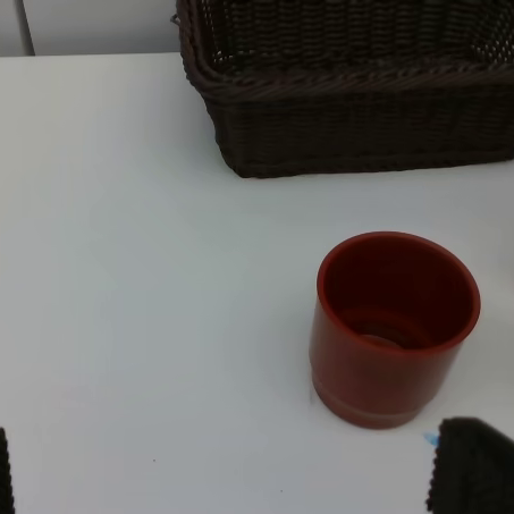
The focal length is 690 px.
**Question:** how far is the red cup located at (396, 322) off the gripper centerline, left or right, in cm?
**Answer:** Right 12.2 cm.

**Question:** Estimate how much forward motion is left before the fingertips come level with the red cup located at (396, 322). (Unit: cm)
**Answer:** 29.1 cm.

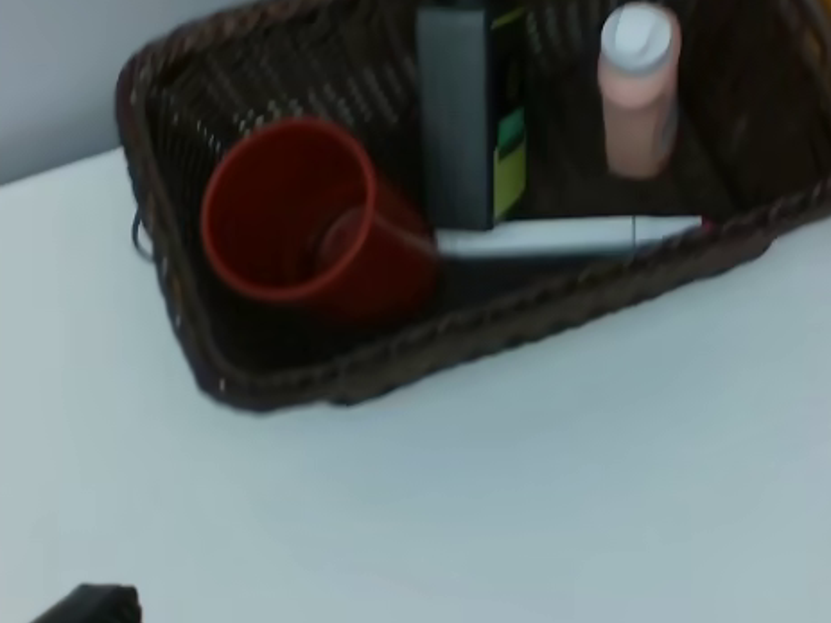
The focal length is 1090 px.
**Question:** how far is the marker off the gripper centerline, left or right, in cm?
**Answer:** Right 4.6 cm.

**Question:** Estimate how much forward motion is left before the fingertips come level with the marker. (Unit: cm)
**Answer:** 39.7 cm.

